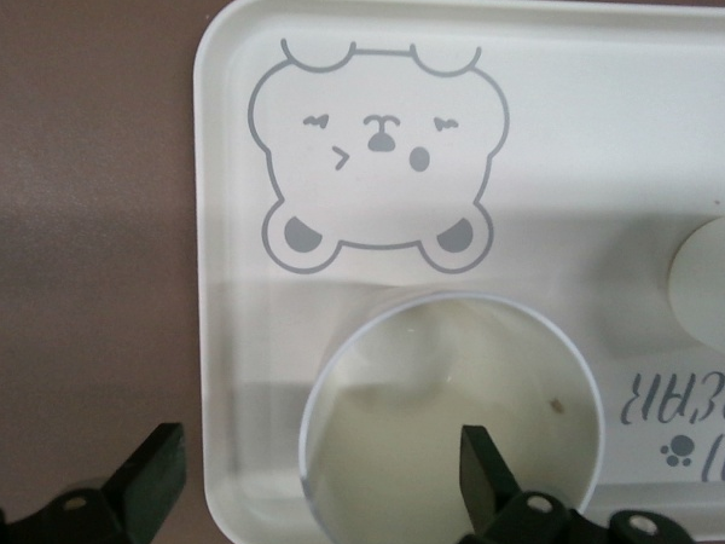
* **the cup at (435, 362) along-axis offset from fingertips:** 3.5cm
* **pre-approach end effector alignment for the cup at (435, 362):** 4.5cm right, 2.2cm up
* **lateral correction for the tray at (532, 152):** 8.4cm right
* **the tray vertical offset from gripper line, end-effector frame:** 10.9cm up
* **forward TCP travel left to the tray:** 3.6cm
